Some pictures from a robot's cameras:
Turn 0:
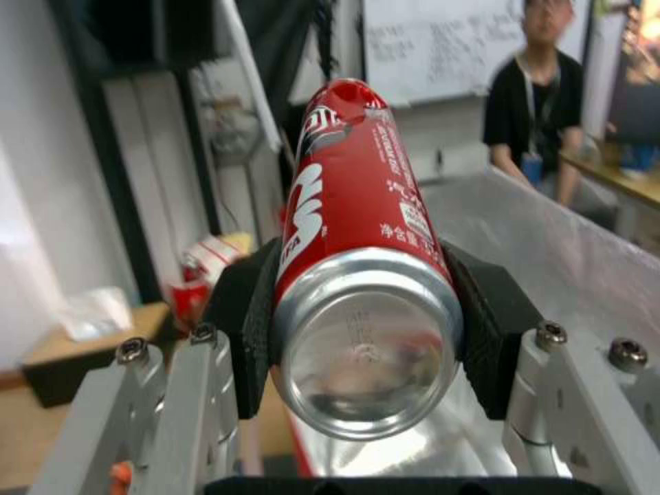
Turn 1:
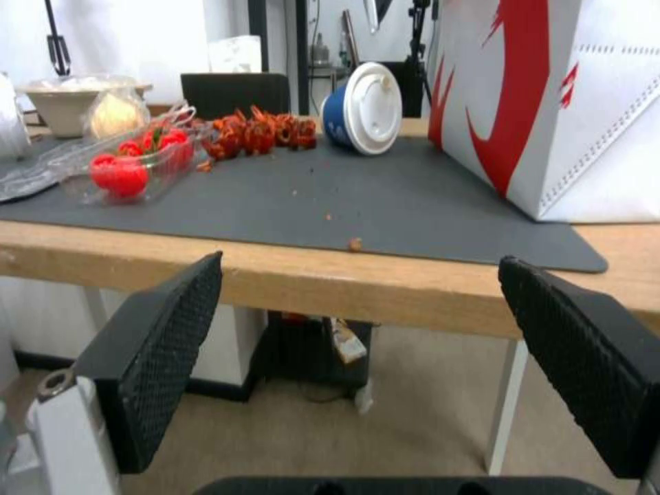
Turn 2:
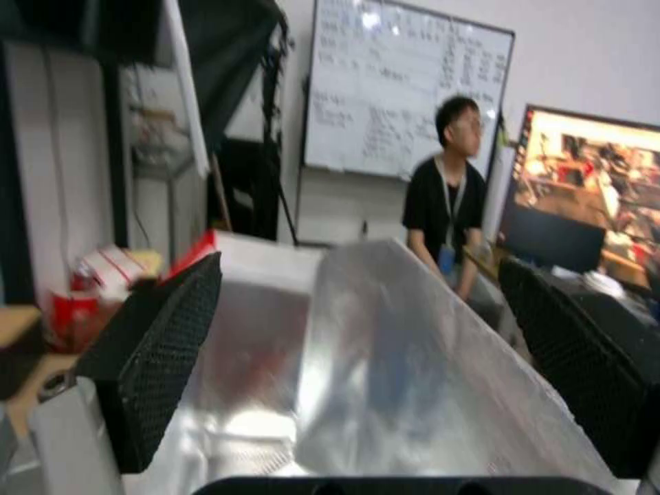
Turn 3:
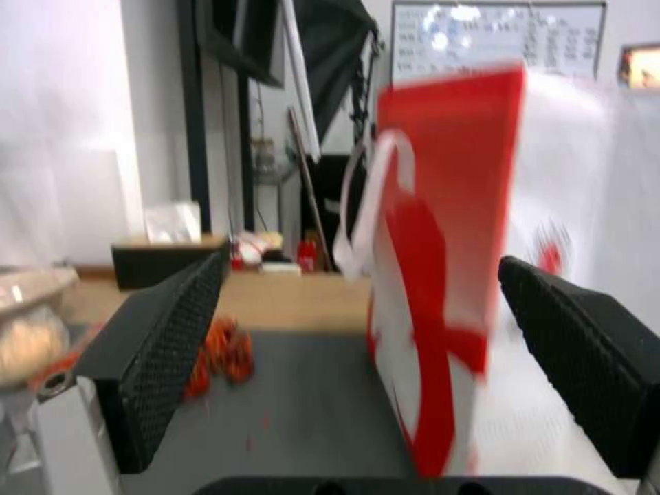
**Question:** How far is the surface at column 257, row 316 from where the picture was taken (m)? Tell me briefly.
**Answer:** About 0.6 m.

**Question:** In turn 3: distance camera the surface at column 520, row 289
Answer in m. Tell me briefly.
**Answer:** Looks like 0.1 m.

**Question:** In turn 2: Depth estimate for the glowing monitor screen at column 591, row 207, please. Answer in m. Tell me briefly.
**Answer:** About 1.0 m from the camera.

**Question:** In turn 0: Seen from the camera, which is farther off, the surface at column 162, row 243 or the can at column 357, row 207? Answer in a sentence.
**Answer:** The surface at column 162, row 243 is more distant.

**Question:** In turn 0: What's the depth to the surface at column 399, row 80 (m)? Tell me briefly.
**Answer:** Roughly 2.2 m from the viewpoint.

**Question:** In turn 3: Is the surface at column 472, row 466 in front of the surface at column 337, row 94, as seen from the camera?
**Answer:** Yes.

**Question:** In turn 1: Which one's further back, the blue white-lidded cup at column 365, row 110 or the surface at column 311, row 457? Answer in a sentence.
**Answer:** It would be the surface at column 311, row 457.

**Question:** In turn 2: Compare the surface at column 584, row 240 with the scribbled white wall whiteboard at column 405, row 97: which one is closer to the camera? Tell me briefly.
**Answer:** Should be the surface at column 584, row 240.

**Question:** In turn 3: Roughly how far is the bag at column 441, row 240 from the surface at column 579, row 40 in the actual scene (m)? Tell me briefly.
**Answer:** Estimated: 2.8 m.

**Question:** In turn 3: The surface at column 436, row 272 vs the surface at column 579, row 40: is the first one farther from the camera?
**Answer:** No.

